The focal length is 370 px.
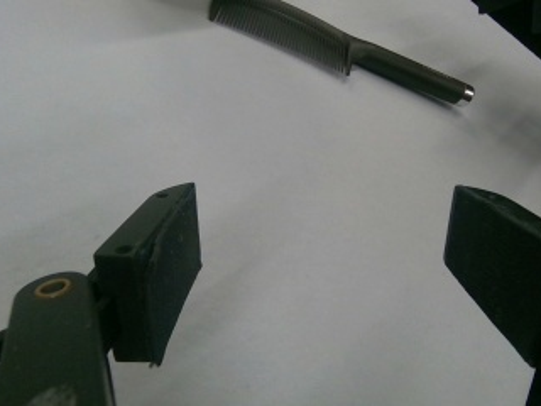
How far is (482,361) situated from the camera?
0.606 feet

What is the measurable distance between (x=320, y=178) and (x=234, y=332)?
0.10 metres

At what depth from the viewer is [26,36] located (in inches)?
7.21

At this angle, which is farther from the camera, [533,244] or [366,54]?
[366,54]

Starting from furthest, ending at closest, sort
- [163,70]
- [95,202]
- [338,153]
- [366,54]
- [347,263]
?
[366,54] → [338,153] → [163,70] → [347,263] → [95,202]

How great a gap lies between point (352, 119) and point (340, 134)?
22 millimetres

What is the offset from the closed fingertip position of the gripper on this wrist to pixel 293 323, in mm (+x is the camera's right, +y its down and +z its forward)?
(-5, 50, 47)

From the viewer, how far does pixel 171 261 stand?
0.08 m

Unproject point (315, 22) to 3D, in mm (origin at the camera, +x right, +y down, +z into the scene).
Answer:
(34, -136, 276)

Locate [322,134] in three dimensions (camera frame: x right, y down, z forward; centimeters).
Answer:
(3.3, -4.3, 23.0)

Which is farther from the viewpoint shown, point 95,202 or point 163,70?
point 163,70

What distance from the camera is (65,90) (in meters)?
0.18

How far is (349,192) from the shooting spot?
8.37 inches

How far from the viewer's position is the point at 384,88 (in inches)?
11.33

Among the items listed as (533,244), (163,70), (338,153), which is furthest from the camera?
(338,153)

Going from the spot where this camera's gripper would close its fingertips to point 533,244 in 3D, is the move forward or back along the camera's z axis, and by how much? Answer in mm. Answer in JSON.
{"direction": "back", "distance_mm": 38}

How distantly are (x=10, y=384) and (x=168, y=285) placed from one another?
3.5cm

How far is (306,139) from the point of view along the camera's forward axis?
0.728ft

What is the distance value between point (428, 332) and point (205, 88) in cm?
17.8

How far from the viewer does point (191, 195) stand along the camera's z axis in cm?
9.5

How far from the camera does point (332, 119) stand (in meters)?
0.24

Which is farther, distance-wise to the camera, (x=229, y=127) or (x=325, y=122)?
(x=325, y=122)

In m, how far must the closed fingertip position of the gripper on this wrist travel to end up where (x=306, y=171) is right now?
0.10

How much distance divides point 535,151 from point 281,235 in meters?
0.30

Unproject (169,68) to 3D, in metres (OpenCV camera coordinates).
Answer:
(-0.056, -0.076, 0.209)

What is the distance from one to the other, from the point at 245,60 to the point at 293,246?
13.1 centimetres

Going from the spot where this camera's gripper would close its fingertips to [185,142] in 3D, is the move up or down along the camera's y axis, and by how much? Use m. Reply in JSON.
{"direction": "up", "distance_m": 0.032}
